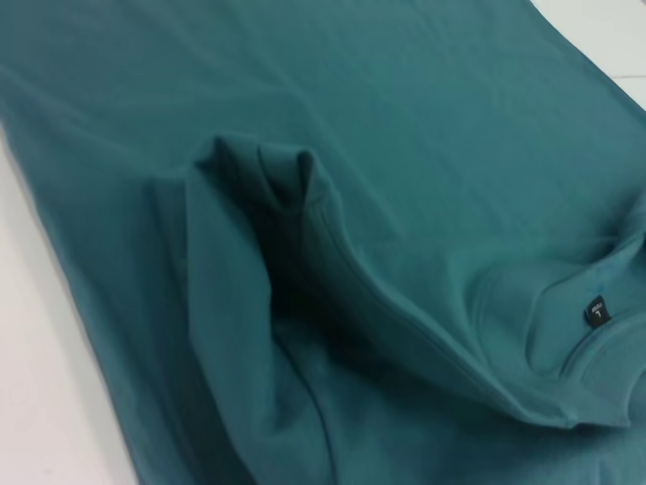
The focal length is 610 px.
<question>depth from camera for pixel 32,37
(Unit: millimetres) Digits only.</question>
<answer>332</answer>
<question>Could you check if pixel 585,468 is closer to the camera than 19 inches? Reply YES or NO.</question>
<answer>YES</answer>
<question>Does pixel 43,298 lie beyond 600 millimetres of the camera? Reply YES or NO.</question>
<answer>NO</answer>
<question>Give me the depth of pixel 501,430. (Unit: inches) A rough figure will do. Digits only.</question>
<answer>10</answer>
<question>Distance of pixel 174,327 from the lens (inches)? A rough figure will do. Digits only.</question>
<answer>10</answer>
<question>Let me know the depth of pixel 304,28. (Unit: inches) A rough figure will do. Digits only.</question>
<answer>17</answer>
